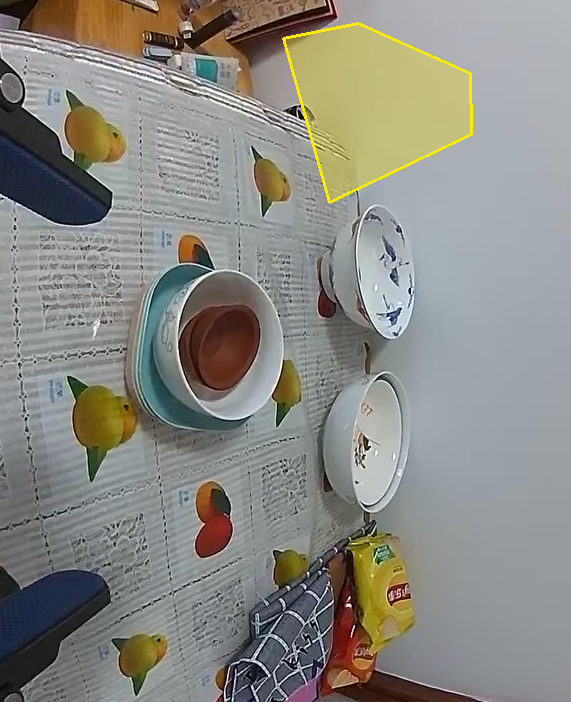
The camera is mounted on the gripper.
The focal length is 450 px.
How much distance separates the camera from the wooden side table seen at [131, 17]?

0.539m.

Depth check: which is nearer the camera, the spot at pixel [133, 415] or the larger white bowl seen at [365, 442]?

That would be the spot at pixel [133, 415].

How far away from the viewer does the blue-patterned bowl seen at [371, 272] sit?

I'd say 0.659m.

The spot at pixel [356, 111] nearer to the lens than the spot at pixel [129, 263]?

No.

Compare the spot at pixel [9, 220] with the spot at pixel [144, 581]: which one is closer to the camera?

The spot at pixel [9, 220] is in front.

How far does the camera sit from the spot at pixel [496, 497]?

I'd estimate 0.612m.

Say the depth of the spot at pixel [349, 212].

0.671m, roughly.

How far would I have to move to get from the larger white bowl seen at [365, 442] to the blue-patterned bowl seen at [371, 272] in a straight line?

Straight line: 0.256m.

